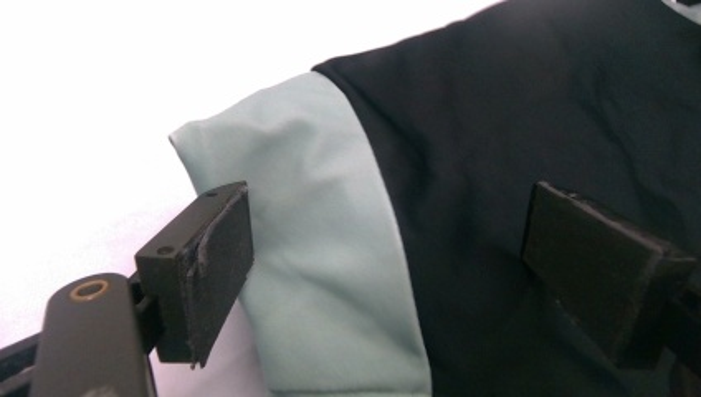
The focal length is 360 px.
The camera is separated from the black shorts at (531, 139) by 135 millimetres.
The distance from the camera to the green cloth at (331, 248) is 92 millimetres.
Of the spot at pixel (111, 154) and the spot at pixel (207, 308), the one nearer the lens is the spot at pixel (207, 308).
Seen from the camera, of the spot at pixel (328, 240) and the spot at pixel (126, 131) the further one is the spot at pixel (126, 131).
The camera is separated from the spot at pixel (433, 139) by 118 millimetres.
